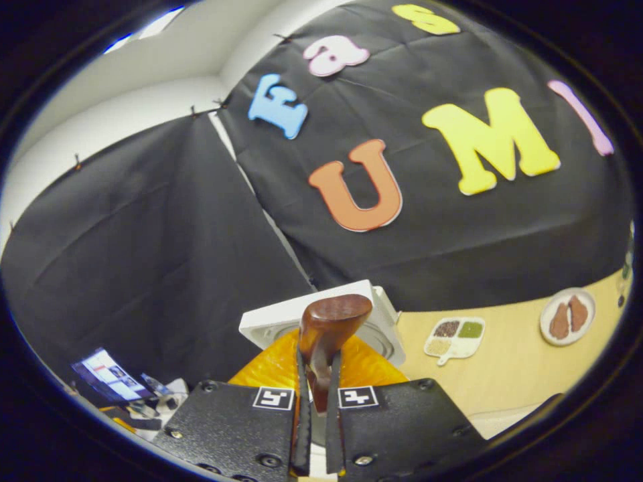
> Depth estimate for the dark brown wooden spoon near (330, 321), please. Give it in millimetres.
86
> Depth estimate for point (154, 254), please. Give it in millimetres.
858
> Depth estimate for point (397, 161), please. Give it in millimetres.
586
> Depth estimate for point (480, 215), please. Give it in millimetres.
493
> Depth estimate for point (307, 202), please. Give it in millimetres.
806
